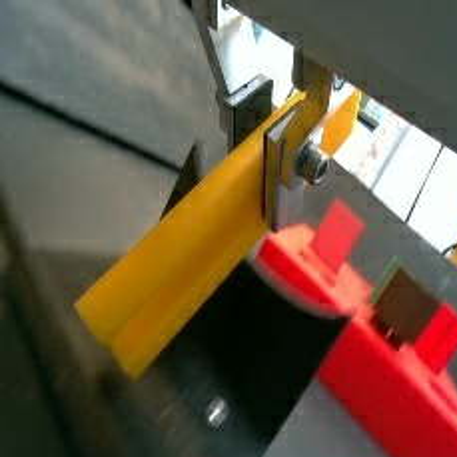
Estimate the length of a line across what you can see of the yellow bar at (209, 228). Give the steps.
Real size ≈ 3.3 cm
Endpoints: (182, 201), (240, 259)
Apparent size = sqrt((240 - 182)^2 + (259 - 201)^2) = 82 px
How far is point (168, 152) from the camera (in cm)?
41.0
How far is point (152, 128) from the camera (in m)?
0.39
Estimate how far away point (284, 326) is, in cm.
15.6
